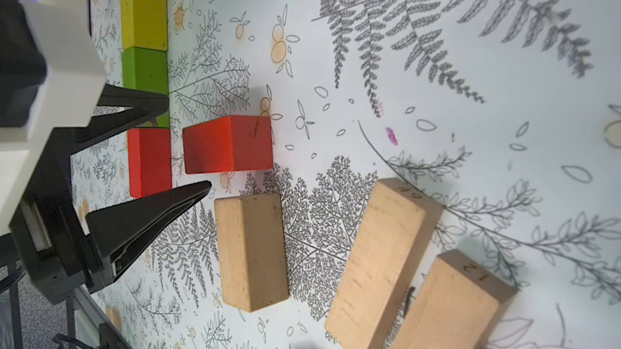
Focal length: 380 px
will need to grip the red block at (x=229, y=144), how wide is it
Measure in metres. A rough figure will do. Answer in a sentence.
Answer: To fit around the red block at (x=229, y=144), the fingers should spread 0.03 metres.
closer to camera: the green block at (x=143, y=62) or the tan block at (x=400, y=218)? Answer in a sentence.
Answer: For the green block at (x=143, y=62) versus the tan block at (x=400, y=218), closer to the camera is the tan block.
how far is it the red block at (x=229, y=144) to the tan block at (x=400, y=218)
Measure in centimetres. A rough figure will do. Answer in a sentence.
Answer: Measured in 3D, the distance from the red block at (x=229, y=144) to the tan block at (x=400, y=218) is 10 centimetres.
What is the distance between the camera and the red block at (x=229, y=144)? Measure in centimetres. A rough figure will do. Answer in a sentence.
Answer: The range from the camera to the red block at (x=229, y=144) is 21 centimetres.
